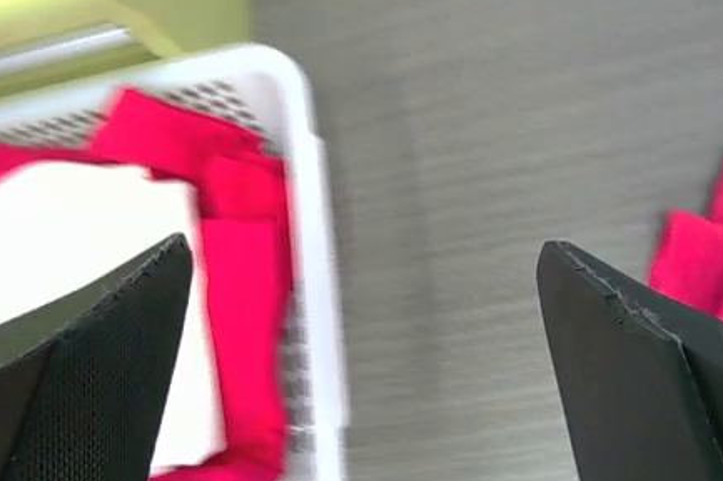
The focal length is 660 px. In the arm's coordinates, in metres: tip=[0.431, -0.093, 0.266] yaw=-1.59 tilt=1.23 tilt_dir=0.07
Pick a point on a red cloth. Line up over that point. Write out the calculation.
Red cloth: pixel (207, 152)
Where the gripper would land: (476, 346)
Offset right in the image ≈ -0.149 m
Offset up in the image ≈ 0.110 m
Image right, in the arm's axes = (cos(yaw), sin(yaw)) = (cos(-1.59), sin(-1.59)) = (-0.019, -1.000)
Image up, in the arm's axes = (-sin(yaw), cos(yaw)) = (1.000, -0.019)
Move = offset right × image right + offset up × image up = -0.149 × (-0.019, -1.000) + 0.110 × (1.000, -0.019) = (0.113, 0.147) m
Target = tip + move = (0.431, -0.093) + (0.113, 0.147) = (0.544, 0.054) m
Distance to move = √(0.113² + 0.147²) = 0.185 m
Already lined up (within 0.02 m)? 0.185 ≥ 0.02, so no
